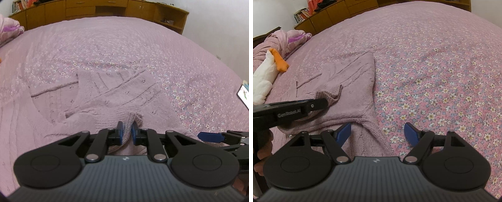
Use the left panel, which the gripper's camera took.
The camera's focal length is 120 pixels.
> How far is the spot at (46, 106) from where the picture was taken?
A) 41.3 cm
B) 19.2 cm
B) 19.2 cm
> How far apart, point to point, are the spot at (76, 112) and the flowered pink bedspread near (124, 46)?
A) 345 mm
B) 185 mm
A) 345 mm
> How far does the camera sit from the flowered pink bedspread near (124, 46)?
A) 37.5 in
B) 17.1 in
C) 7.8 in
B) 17.1 in
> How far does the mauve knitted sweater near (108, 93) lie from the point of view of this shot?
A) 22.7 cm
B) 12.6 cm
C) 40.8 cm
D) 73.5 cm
A) 22.7 cm
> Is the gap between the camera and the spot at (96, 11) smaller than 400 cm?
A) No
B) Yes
B) Yes
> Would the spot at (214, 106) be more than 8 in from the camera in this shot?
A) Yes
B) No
A) Yes
